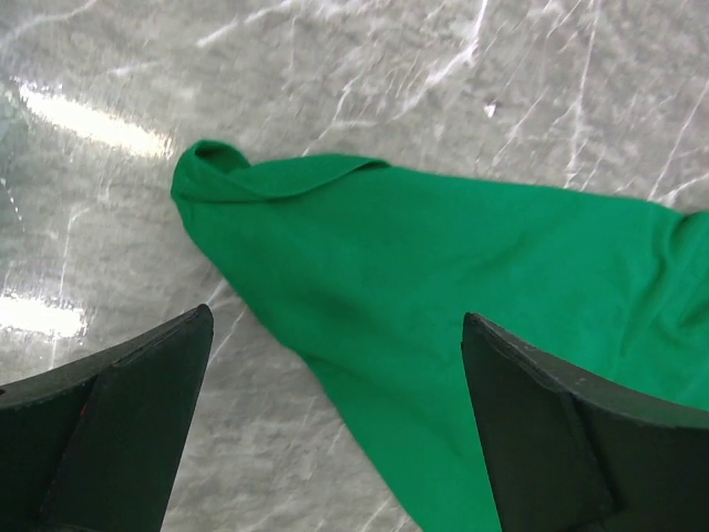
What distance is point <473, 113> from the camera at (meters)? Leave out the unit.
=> 0.302
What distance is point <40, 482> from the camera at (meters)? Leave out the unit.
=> 0.069
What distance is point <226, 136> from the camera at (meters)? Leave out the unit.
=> 0.238
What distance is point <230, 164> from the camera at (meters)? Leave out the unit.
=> 0.224
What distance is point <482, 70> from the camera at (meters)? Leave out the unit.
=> 0.299
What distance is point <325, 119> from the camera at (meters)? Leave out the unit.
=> 0.259
